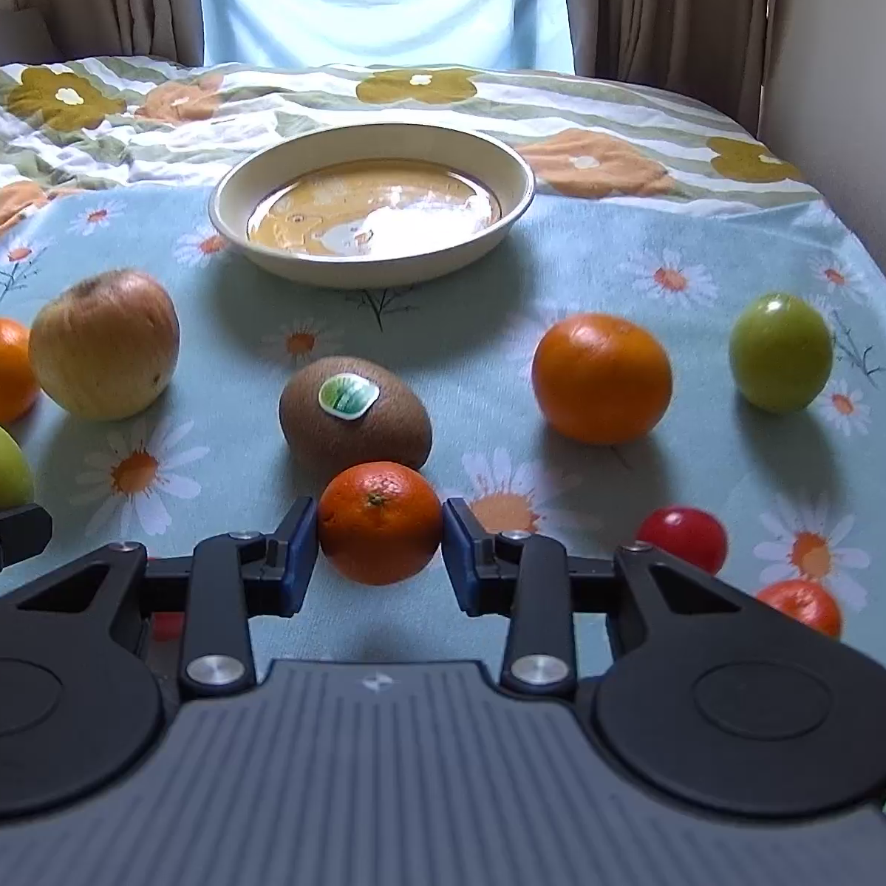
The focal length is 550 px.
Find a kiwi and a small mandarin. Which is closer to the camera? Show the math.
Kiwi: pixel (355, 423), depth ≈ 18.9 cm
Small mandarin: pixel (380, 522), depth ≈ 12.2 cm
Comparison: 12.2 < 18.9
Closer to the camera: small mandarin
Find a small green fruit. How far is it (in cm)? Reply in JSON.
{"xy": [780, 352], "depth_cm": 19.1}
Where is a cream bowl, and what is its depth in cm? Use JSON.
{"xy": [369, 270], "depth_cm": 26.3}
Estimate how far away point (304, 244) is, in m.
0.323
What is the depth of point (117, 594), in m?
0.072
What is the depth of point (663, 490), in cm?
19.5
